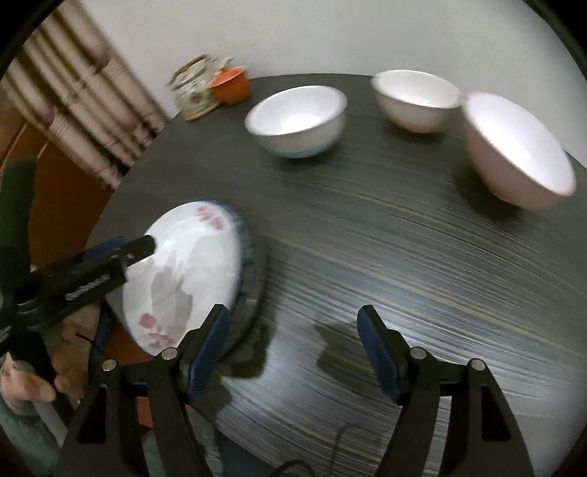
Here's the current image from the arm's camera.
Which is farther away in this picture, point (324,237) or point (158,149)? Point (158,149) is deeper.
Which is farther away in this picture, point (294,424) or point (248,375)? Point (248,375) is deeper.
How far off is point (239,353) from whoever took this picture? Around 19.0 cm.
